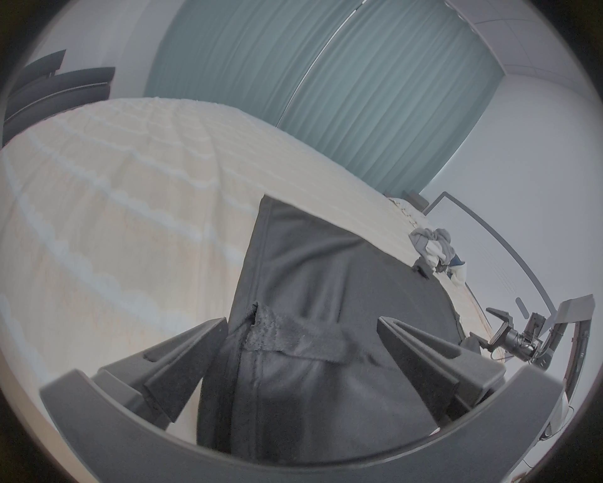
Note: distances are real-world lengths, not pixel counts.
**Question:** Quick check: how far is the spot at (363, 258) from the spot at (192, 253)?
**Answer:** roughly 23.8 cm

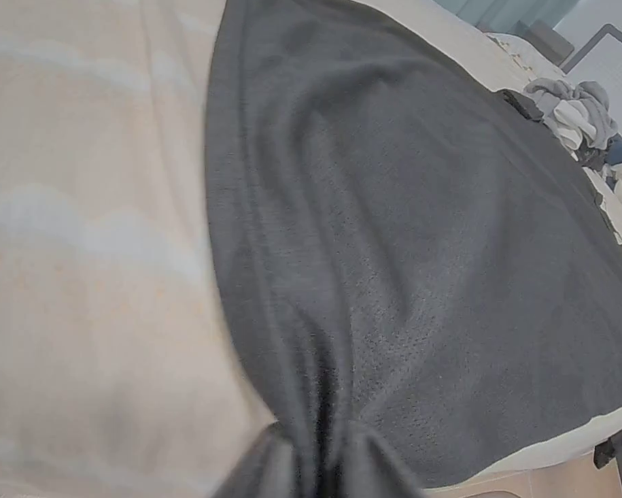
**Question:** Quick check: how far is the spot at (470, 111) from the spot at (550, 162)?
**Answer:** roughly 15.9 cm

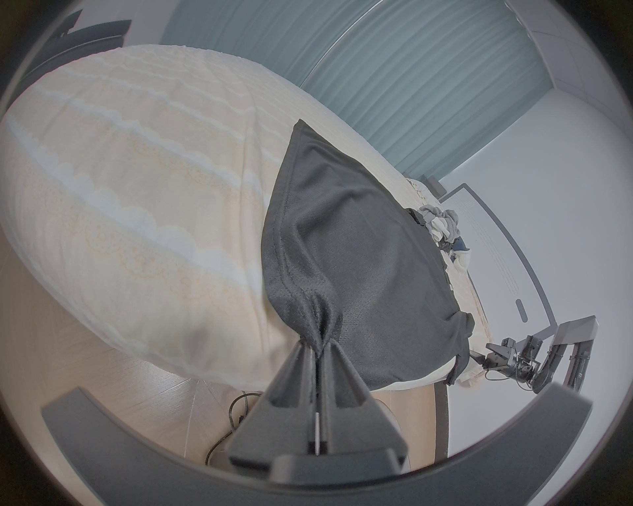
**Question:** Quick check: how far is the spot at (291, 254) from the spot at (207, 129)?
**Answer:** roughly 16.8 cm

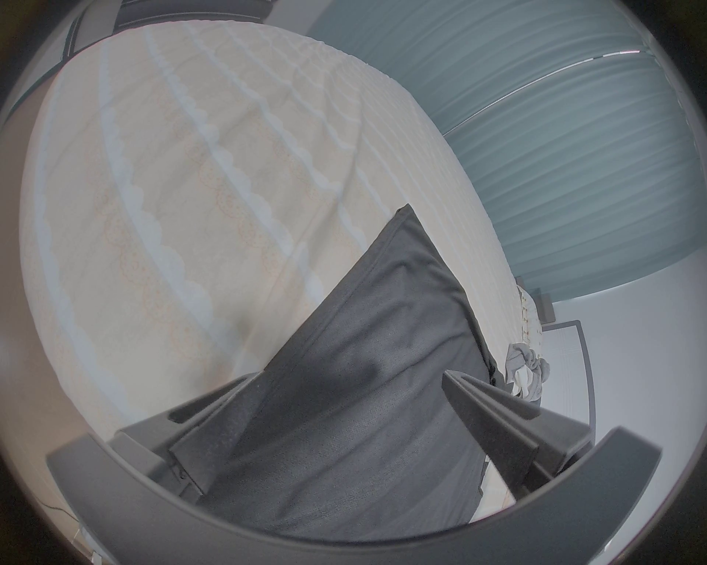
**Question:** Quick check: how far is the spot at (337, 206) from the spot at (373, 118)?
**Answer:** roughly 30.0 cm

